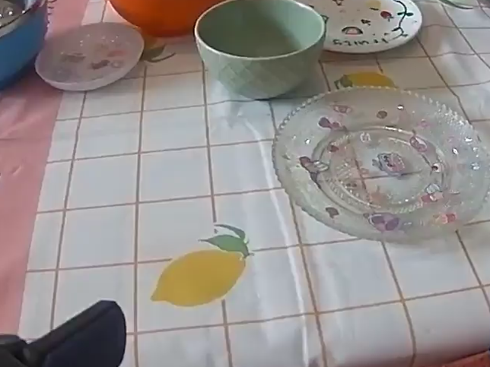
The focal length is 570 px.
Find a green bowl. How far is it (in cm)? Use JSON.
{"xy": [262, 64], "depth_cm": 37.2}
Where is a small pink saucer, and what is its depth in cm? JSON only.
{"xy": [89, 56], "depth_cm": 45.5}
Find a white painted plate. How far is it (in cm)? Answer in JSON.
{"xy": [374, 18], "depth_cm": 51.3}
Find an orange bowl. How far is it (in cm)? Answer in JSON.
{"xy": [167, 3], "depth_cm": 43.6}
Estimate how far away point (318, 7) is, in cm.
52.1
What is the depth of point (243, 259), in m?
0.319
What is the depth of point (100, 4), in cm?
52.9
